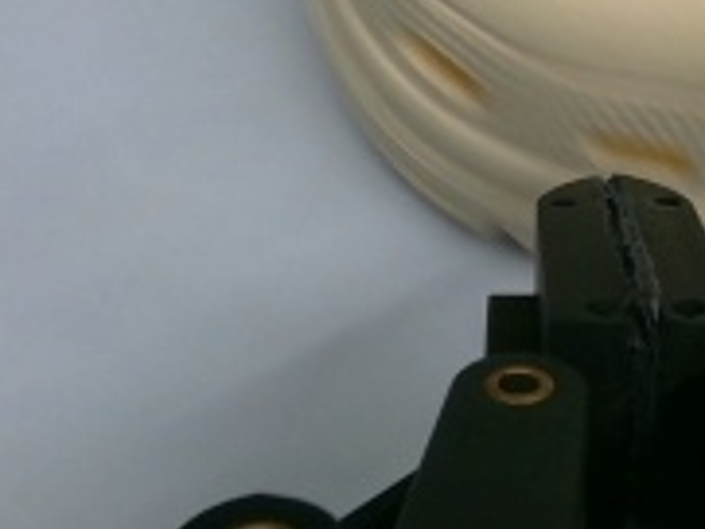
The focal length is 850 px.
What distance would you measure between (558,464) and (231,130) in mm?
146

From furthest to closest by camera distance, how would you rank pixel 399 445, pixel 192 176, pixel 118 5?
pixel 118 5 > pixel 192 176 > pixel 399 445

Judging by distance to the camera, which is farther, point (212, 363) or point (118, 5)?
point (118, 5)

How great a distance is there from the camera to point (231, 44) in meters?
0.20

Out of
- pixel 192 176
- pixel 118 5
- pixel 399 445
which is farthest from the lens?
pixel 118 5

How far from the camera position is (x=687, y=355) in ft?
0.24

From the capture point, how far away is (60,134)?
200mm

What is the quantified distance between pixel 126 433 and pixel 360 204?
6.2 centimetres

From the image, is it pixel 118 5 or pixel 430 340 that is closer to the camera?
pixel 430 340

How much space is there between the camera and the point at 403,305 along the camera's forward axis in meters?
0.17

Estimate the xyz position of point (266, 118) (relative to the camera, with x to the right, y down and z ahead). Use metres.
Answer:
(-0.018, -0.033, 0.194)

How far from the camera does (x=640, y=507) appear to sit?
7.8 cm

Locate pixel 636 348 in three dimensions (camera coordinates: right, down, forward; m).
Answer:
(0.026, 0.008, 0.074)

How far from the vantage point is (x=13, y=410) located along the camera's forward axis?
178 millimetres

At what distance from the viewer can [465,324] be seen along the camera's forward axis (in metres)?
0.17

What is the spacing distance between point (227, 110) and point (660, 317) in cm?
14.0

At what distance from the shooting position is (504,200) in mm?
161

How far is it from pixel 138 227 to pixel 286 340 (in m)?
0.04

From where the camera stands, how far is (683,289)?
0.251 ft

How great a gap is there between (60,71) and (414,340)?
0.10 meters

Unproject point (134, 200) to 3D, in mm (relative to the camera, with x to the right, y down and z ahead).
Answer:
(-45, -14, 191)

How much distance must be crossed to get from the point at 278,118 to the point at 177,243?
35 mm
